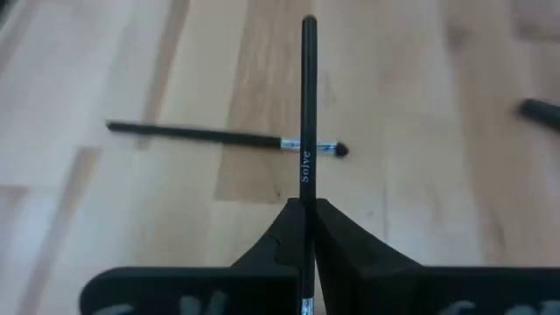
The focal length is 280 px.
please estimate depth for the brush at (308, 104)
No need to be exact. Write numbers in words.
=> Eleven centimetres
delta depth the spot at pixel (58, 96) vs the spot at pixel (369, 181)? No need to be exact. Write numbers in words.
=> Three centimetres
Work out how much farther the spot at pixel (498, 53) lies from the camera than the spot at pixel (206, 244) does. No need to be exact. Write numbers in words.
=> Three centimetres
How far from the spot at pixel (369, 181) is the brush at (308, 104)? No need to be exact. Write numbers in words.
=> Six centimetres
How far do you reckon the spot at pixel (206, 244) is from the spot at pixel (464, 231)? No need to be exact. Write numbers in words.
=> Thirteen centimetres
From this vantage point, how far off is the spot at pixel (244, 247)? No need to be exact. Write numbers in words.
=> Fourteen centimetres
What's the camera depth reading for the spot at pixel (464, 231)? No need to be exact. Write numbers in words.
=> Fourteen centimetres
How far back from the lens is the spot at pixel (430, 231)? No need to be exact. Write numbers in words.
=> Fourteen centimetres
